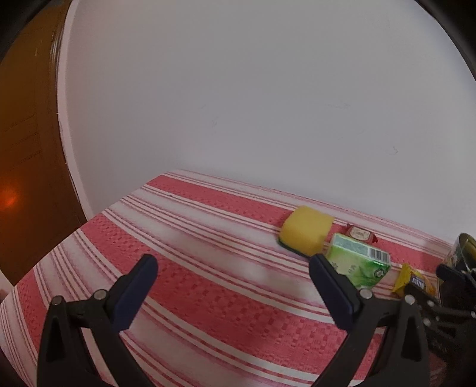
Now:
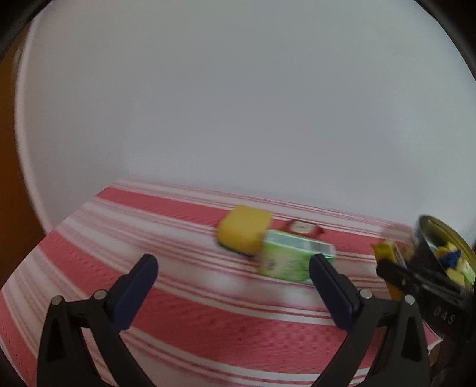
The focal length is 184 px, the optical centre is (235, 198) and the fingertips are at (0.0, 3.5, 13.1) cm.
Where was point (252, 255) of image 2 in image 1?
[310, 256]
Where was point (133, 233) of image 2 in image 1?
[190, 225]
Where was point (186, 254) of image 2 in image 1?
[244, 250]
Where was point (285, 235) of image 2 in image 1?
[349, 240]
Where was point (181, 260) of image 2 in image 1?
[239, 255]
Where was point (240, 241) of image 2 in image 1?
[302, 242]
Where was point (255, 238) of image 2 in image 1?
[318, 241]
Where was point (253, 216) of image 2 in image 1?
[316, 218]
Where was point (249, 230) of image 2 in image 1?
[310, 232]
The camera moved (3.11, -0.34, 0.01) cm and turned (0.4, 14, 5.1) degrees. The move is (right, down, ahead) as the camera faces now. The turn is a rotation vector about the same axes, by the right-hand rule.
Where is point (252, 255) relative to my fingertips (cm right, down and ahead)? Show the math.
Same point in image 1: (310, 256)
Lens distortion: too large to triangulate
Depth by eye ≈ 25.3 cm
Right of the camera ≈ 2.4 cm
Down from the camera ≈ 8.1 cm
Offset = (right, down, depth) − fingertips = (2.4, 8.1, 25.3) − (0.0, 3.5, 13.1) = (2.4, 4.6, 12.2) cm
Between the fingers? no
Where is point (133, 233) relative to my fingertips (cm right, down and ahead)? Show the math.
Same point in image 1: (190, 225)
Lens distortion: too large to triangulate
Depth by eye ≈ 27.7 cm
Right of the camera ≈ -17.5 cm
Down from the camera ≈ 6.1 cm
Offset = (right, down, depth) − fingertips = (-17.5, 6.1, 27.7) − (0.0, 3.5, 13.1) = (-17.5, 2.6, 14.6) cm
Between the fingers? no
